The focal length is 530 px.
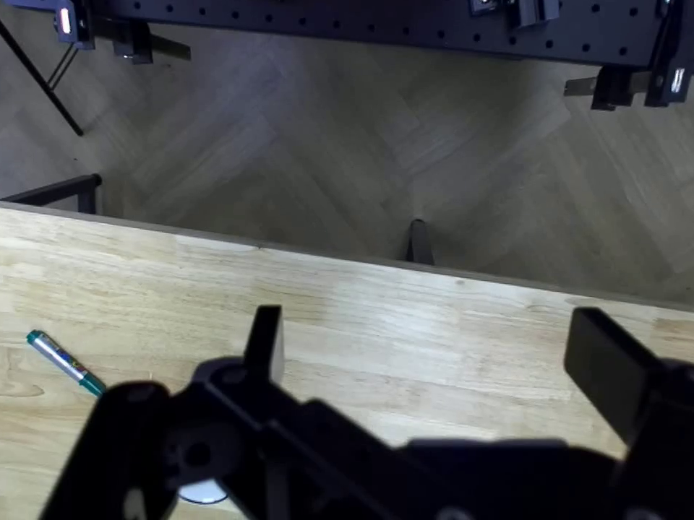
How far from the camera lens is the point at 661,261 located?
127.7cm

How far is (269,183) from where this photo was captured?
129.5 centimetres

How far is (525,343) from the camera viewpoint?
619 millimetres

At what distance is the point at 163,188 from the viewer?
1.322 meters

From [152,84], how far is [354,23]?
0.895 m

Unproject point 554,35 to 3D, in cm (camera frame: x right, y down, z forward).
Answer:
(19.1, -20.7, 49.8)

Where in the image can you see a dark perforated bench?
(312, 19)

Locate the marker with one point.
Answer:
[66, 360]

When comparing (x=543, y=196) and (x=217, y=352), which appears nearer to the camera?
(x=217, y=352)

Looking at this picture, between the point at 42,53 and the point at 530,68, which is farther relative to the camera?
the point at 42,53

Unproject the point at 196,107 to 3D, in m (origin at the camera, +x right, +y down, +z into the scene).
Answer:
(-0.360, -0.363, 1.256)

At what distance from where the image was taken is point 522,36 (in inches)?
19.77

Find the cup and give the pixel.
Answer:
(204,493)

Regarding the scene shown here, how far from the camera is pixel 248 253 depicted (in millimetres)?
613

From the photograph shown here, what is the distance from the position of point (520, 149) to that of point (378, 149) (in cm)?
32.1

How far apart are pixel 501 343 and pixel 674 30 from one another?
0.349 m

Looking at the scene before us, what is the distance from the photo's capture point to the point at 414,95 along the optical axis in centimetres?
120.4

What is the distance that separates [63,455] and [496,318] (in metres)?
0.614

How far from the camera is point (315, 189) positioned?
50.79 inches

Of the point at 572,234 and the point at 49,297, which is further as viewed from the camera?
the point at 572,234
